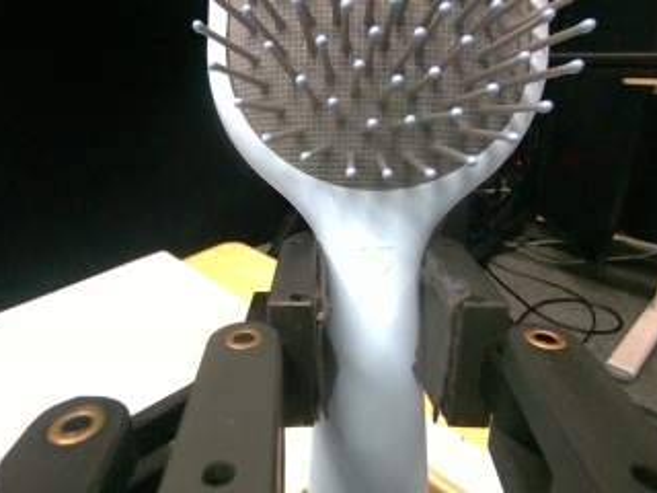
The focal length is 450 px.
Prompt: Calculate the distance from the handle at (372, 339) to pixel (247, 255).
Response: 0.470 meters

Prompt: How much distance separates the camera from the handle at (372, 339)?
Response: 0.091 meters

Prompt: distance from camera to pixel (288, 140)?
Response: 0.087 meters

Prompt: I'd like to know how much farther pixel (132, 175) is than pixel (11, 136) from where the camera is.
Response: 0.148 meters

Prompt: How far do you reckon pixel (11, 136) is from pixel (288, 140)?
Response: 0.726 meters

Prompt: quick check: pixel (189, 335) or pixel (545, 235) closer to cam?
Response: Pixel (189, 335)

